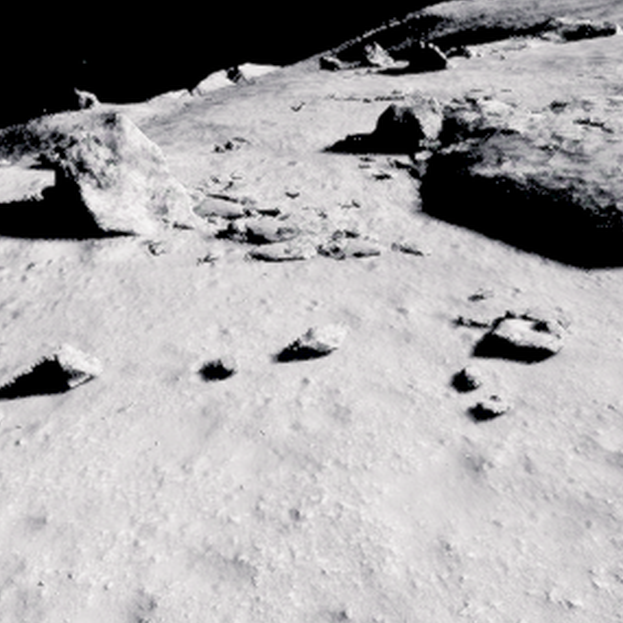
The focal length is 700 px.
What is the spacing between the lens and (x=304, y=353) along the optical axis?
13.1 metres

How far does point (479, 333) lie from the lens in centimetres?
1340

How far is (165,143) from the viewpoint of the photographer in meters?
36.1

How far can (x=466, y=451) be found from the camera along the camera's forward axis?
9.89 metres

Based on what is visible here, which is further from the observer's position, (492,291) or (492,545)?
(492,291)

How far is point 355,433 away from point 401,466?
3.58 ft

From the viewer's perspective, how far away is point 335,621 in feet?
24.6

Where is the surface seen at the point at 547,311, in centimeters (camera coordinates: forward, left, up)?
(1335, -471, 1)

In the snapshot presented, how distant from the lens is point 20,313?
16.0 m

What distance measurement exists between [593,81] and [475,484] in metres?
40.5

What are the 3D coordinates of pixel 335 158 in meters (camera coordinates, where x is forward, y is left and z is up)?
(29.00, -1.11, 6.44)

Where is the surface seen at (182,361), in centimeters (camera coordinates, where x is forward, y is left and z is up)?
(1345, 223, -86)

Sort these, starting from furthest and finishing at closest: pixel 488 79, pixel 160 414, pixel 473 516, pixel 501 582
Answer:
1. pixel 488 79
2. pixel 160 414
3. pixel 473 516
4. pixel 501 582

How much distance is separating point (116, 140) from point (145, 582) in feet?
50.8

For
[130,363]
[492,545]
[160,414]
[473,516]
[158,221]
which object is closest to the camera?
[492,545]

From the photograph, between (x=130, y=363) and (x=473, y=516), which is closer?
(x=473, y=516)

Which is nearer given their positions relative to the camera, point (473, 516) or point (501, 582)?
point (501, 582)

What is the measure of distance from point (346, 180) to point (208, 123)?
1972cm

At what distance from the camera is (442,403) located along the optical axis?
1115 cm

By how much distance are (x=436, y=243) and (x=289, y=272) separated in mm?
4327

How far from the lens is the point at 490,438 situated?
1009cm

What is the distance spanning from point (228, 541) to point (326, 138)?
26581mm

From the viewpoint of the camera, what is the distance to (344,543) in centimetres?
852
